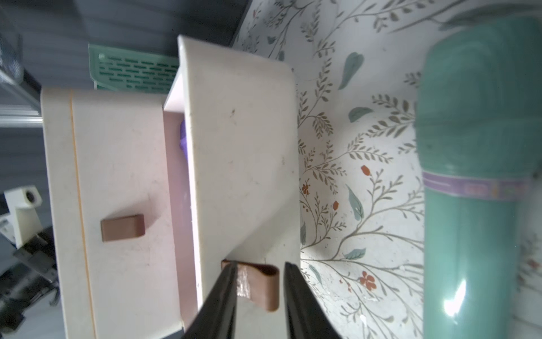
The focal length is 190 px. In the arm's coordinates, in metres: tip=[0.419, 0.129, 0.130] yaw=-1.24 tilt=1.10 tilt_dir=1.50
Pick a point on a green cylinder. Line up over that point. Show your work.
Green cylinder: at (474, 175)
Where the gripper would land: (394, 226)
Offset right in the picture ~ 0.049 m
Offset up in the picture ~ 0.048 m
Picture right, in the arm's axes = (cos(yaw), sin(yaw)) = (cos(-1.24), sin(-1.24)) = (0.325, -0.946)
Picture up, in the arm's axes = (-sin(yaw), cos(yaw)) = (0.946, 0.325)
Move = offset right * picture right + offset up * picture up = 0.049 * (0.325, -0.946) + 0.048 * (0.946, 0.325) = (0.061, -0.031) m
Goal = tip + move = (0.419, 0.129) + (0.061, -0.031) = (0.480, 0.098) m
Length of the move = sqrt(0.061**2 + (-0.031)**2) = 0.068 m
Lined up before moving (within 0.02 m)? 0.068 >= 0.02, so no
